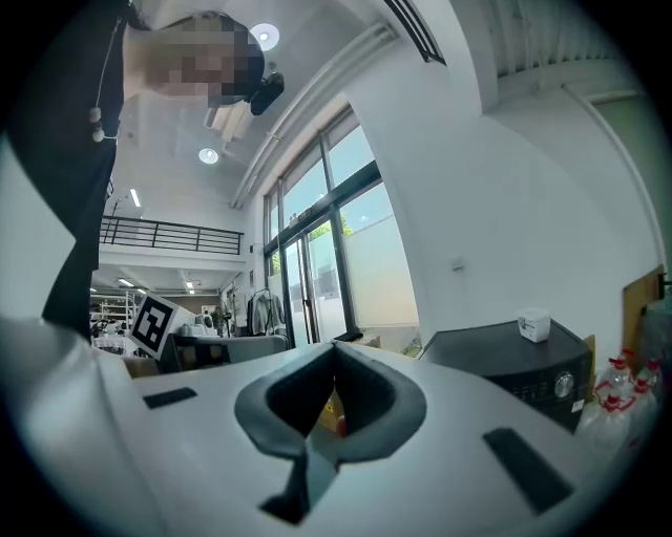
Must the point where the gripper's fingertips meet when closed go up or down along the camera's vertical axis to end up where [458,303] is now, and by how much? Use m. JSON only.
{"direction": "down", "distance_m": 0.232}

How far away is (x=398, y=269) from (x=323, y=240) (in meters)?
1.283

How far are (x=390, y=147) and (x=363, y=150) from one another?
0.811m

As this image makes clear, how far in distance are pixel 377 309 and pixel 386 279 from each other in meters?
0.392

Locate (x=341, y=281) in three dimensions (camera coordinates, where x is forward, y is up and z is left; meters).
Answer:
(2.154, -0.229, -0.093)

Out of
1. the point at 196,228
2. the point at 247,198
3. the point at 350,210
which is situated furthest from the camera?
the point at 247,198

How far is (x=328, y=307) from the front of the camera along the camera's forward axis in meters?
2.357

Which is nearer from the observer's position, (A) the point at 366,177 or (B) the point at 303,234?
(A) the point at 366,177

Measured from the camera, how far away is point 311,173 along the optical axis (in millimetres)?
2889

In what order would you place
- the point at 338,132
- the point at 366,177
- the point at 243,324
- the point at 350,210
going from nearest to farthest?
the point at 366,177
the point at 350,210
the point at 338,132
the point at 243,324

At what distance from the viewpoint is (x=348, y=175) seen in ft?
7.327

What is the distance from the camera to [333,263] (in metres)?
2.318

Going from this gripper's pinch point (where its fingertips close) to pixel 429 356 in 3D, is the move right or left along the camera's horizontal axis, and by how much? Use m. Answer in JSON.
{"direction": "right", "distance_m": 0.385}

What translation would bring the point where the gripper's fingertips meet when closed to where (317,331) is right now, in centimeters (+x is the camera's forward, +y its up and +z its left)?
(234.3, -104.0, 27.5)

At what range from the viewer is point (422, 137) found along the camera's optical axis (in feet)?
3.783

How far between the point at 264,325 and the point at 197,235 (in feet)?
11.707

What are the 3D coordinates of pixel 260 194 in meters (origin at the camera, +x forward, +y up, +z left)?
(4.243, 2.104, 2.207)

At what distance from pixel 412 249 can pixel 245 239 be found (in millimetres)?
4826

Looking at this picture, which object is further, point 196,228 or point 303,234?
point 196,228

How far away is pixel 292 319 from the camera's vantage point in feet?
9.846

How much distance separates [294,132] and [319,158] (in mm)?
1037

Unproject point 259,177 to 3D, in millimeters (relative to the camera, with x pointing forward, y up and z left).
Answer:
(3913, 2478, 2128)

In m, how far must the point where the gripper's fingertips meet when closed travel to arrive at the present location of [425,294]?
1.283

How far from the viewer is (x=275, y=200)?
12.872 feet

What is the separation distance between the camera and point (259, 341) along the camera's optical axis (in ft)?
0.449

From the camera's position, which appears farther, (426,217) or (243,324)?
(243,324)

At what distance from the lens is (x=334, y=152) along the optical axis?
250.7cm
